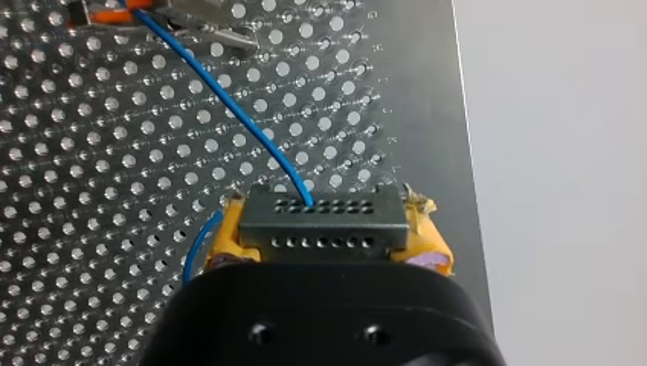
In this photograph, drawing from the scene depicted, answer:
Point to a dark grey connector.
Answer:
(321, 208)

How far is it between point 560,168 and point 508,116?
0.05 m

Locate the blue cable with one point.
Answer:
[222, 92]

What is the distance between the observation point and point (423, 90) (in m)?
0.30

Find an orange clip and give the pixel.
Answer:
[112,16]

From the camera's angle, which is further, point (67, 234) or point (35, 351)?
point (35, 351)

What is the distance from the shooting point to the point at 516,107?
30.9 centimetres

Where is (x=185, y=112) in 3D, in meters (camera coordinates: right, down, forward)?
(-0.094, -0.053, 0.314)

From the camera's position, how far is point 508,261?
0.34 m

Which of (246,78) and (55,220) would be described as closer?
(246,78)

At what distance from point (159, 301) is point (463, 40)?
0.947 ft

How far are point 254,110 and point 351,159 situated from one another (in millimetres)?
75

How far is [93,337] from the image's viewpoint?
1.198 feet

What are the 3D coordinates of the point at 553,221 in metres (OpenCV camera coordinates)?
(0.165, 0.023, 0.327)

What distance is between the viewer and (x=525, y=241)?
1.088 ft

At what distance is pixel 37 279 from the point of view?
1.158 feet

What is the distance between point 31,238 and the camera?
34.4 centimetres

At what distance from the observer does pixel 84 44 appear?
1.008 feet

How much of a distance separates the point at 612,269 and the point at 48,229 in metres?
0.42

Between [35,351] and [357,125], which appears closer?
[357,125]
